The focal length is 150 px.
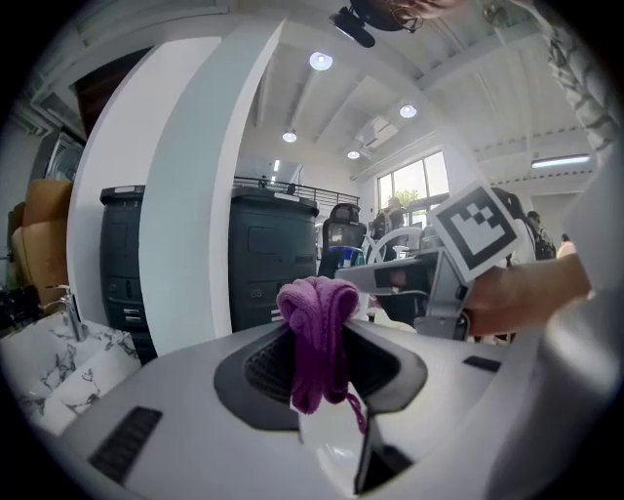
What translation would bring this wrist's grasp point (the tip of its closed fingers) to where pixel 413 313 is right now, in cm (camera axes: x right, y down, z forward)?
(11.4, 2.7, 4.2)

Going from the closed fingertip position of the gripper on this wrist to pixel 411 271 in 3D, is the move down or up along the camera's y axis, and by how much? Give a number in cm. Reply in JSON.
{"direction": "up", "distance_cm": 3.2}

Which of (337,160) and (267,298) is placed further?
(337,160)

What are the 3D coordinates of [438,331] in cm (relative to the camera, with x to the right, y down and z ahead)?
(11.4, 7.7, 10.1)

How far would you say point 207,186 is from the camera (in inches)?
12.17

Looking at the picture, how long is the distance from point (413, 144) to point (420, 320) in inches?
241.98

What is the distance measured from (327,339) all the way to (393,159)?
680.9 centimetres

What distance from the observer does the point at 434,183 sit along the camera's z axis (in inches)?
156.28

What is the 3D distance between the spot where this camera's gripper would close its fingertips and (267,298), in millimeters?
642

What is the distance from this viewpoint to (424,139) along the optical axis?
3.481 m

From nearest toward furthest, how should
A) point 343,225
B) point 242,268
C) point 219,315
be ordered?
point 219,315
point 242,268
point 343,225

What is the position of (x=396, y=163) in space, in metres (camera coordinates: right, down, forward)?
(3.309, -3.444, 5.043)

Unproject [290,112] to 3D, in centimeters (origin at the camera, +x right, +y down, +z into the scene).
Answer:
(-90.4, -501.1, 426.2)

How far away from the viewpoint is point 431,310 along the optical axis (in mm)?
99

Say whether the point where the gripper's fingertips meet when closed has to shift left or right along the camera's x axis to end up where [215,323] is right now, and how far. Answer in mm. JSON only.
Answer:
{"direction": "left", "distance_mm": 277}

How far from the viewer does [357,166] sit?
6525 mm

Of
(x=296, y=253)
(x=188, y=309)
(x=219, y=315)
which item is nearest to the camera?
(x=188, y=309)

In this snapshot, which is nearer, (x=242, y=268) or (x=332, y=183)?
(x=242, y=268)

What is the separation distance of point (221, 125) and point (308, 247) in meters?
0.659

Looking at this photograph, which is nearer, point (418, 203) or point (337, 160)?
point (418, 203)

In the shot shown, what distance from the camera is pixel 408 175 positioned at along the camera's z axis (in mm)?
4859

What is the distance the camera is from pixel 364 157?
5982 millimetres

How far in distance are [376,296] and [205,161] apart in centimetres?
48.4

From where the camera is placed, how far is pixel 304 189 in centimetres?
613.2

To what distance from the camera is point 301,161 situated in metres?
5.743

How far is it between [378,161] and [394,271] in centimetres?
681.4

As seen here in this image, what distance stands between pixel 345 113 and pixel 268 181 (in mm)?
3855
